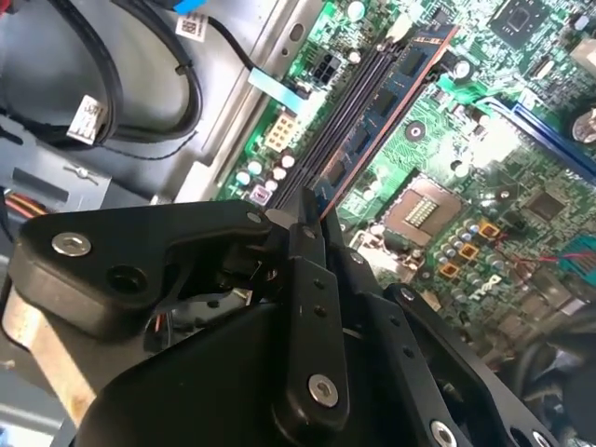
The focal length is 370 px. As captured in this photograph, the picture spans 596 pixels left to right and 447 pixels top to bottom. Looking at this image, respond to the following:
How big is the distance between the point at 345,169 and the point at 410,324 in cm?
6.6

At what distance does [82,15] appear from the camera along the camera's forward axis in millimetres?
177

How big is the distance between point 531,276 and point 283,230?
0.735 feet

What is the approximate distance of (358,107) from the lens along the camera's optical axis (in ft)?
0.654

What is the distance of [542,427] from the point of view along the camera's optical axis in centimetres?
8.1

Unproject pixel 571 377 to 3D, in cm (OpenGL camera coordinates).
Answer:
(15.2, -8.6, -20.3)

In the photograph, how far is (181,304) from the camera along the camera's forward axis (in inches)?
3.75

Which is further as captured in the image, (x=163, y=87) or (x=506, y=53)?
(x=163, y=87)

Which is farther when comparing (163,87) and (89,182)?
(163,87)

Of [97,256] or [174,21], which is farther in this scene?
[174,21]

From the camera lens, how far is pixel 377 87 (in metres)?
0.194

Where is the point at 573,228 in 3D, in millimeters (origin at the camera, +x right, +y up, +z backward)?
(184, -4, -243)

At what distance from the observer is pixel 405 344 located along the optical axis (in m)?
0.083

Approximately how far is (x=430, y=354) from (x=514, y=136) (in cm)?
16.9

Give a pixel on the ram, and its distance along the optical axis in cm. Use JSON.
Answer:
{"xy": [387, 92], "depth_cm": 14.3}

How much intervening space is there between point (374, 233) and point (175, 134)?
13.9cm

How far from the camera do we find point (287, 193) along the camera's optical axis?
0.223m

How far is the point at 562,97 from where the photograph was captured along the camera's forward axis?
0.663 ft
